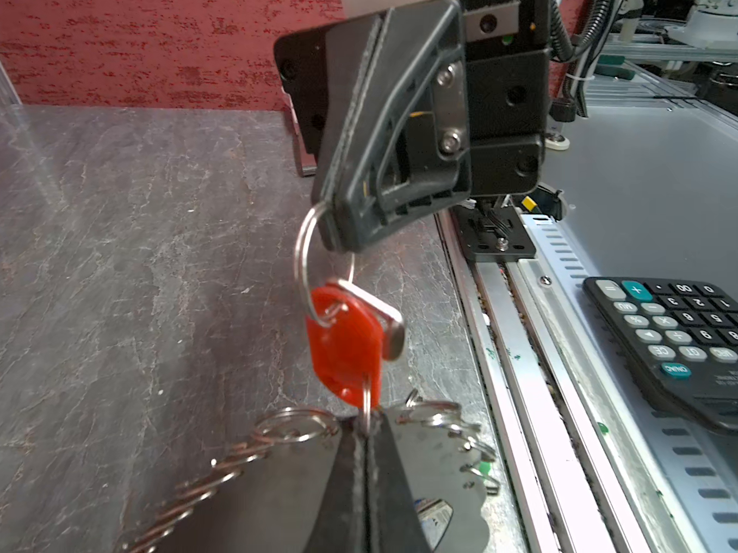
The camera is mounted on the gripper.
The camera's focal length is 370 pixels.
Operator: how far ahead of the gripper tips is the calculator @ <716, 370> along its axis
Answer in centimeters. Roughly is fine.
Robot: 11 centimeters
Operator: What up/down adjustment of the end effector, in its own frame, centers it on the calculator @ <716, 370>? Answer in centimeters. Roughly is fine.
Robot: down: 10 centimeters
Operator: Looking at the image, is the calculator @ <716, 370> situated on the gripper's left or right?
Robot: right
